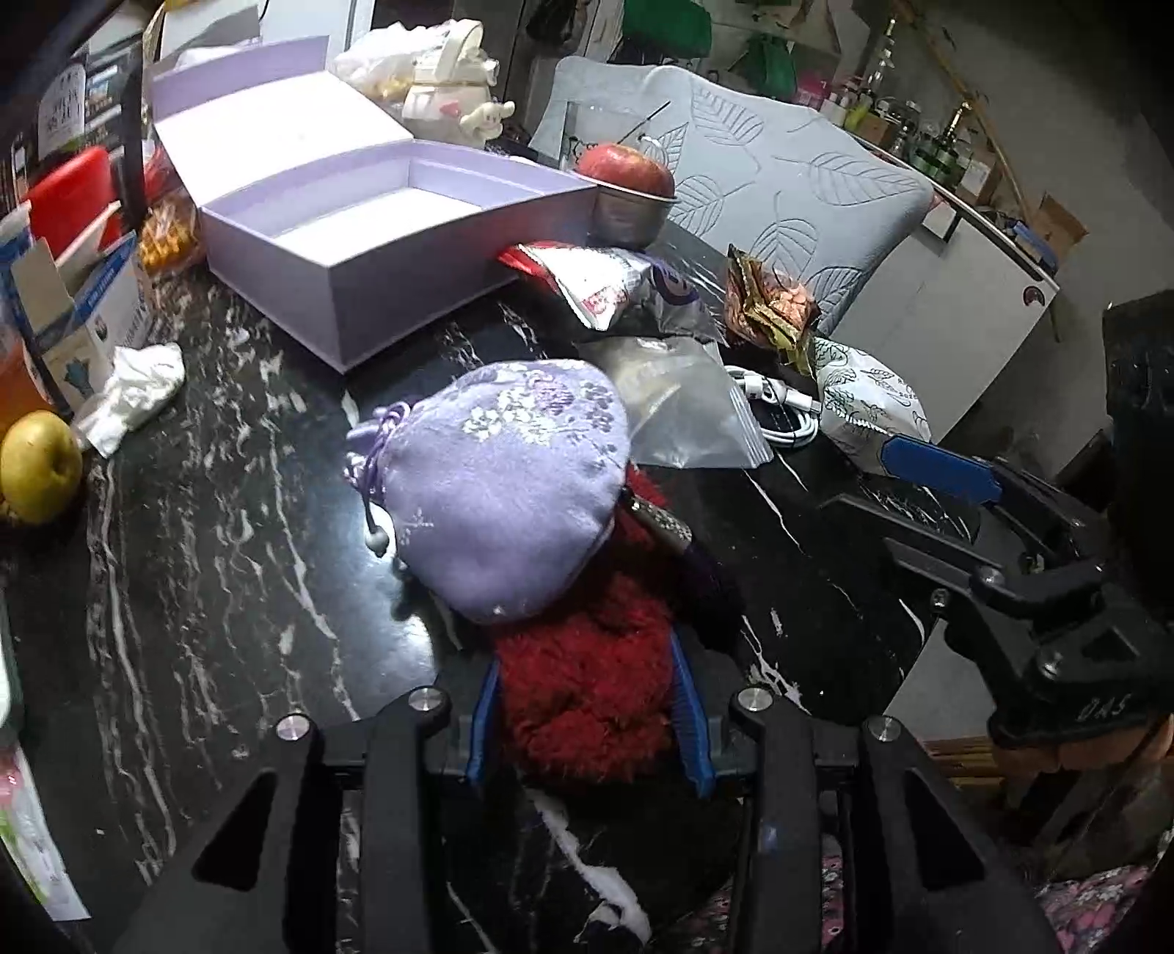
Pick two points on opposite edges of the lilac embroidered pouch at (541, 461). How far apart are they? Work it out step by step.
Real size ≈ 5.8 cm
Endpoints: (397, 548), (626, 412)
Size in the image = √((626 - 397)² + (548 - 412)²) = 266 px
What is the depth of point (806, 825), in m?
0.046
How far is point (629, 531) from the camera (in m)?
0.104
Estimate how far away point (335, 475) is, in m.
0.160
